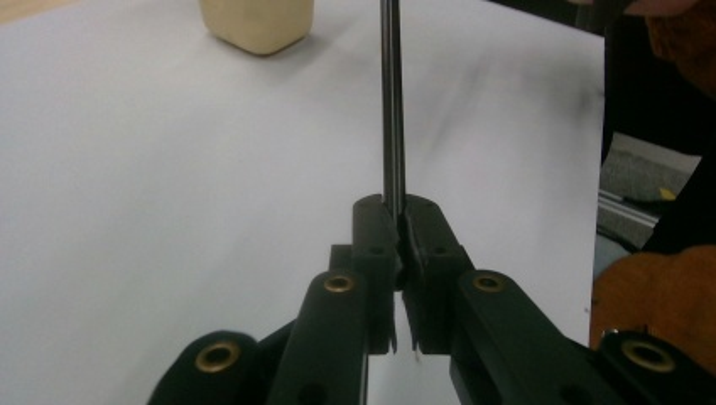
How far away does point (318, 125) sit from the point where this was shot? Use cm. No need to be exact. Its depth is about 28 centimetres.
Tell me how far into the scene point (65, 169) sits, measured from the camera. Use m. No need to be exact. 0.22 metres.
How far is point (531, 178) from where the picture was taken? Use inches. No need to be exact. 11 inches.
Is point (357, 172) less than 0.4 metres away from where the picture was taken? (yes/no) Yes.
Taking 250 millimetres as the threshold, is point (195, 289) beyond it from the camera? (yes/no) No.
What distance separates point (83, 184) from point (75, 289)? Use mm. Roughly 71 millimetres.
